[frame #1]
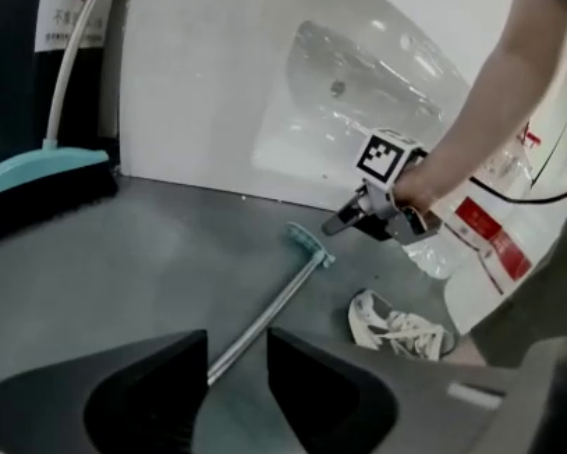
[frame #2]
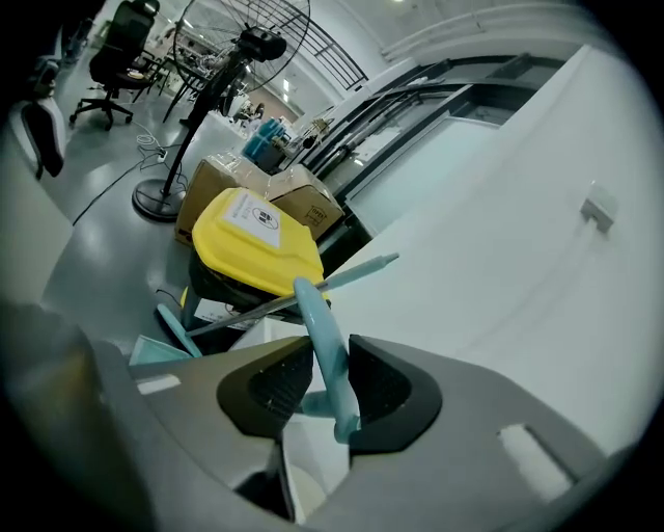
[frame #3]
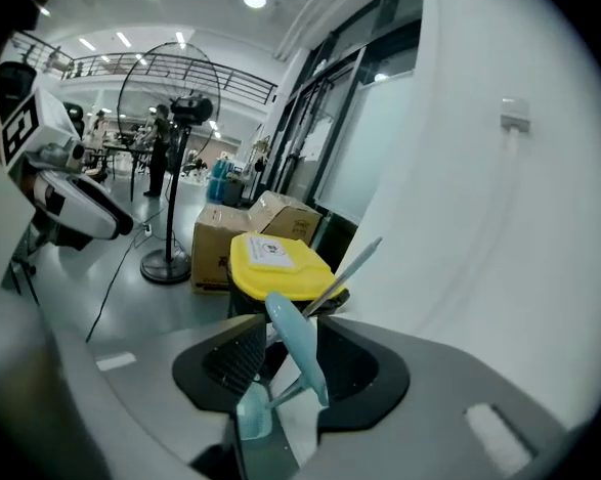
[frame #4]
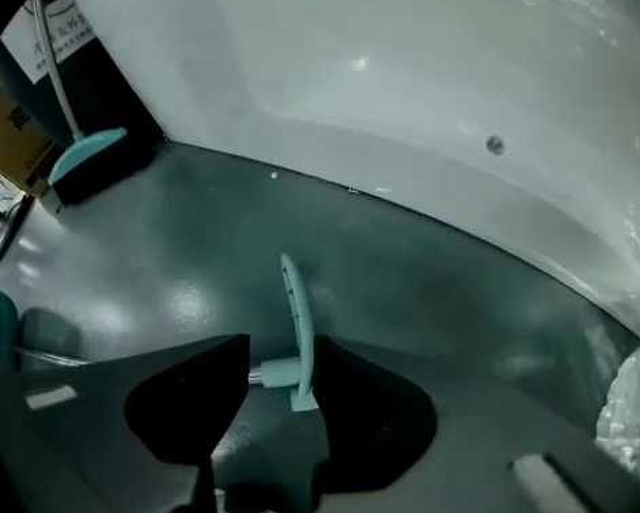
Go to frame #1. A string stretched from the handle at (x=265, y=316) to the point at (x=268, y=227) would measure 0.207m.
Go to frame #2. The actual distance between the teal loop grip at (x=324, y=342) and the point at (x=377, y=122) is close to 2.277m.
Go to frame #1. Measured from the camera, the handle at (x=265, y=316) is 0.289m away.
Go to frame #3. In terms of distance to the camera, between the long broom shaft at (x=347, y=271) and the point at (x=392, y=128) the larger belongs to the point at (x=392, y=128).
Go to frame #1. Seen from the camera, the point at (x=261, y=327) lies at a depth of 0.271m.
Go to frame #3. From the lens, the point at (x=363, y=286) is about 0.495m away.
